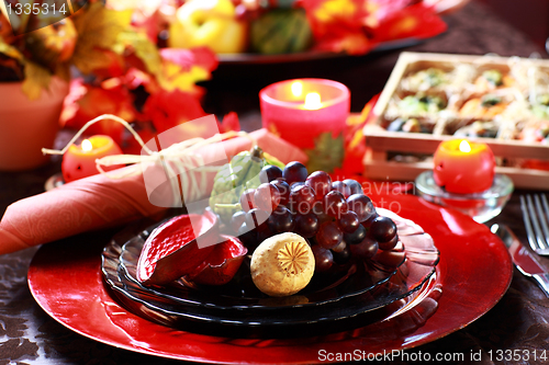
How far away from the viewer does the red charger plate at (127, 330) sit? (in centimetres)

54.2 centimetres

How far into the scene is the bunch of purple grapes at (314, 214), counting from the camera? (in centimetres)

58.9 centimetres

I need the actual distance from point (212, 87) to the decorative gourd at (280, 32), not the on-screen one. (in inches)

4.5 inches

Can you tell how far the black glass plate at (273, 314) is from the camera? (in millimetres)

537 millimetres

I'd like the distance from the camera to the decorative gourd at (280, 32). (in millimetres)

1085 millimetres

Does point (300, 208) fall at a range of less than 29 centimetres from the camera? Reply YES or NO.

NO

